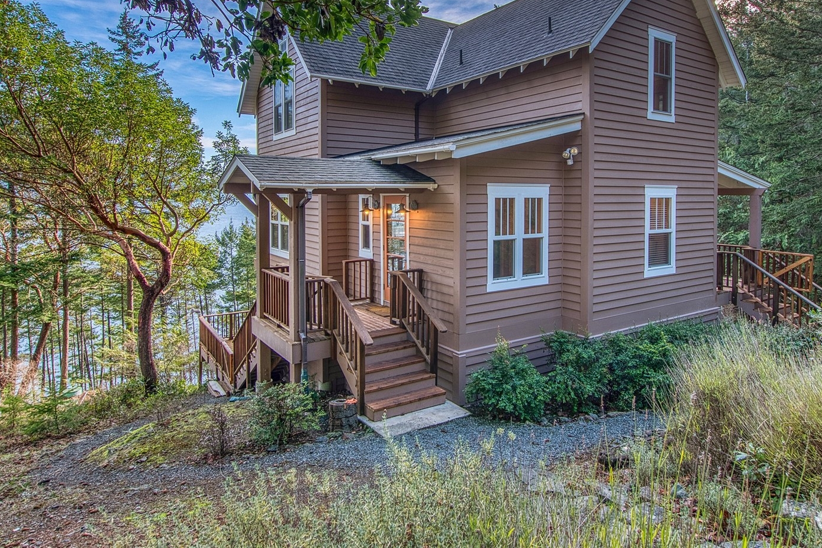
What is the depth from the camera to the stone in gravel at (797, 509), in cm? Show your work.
Edges: (781, 506), (815, 513)
Real size parallel to the image plane ≈ 23.5 cm
Apparent size = √((815 − 781)² + (513 − 506)²) = 35 px
Focal length ≈ 440 px
Distance from the camera = focal length × real size ÷ apparent size = 440 × 23.5 ÷ 35 = 295.4 cm
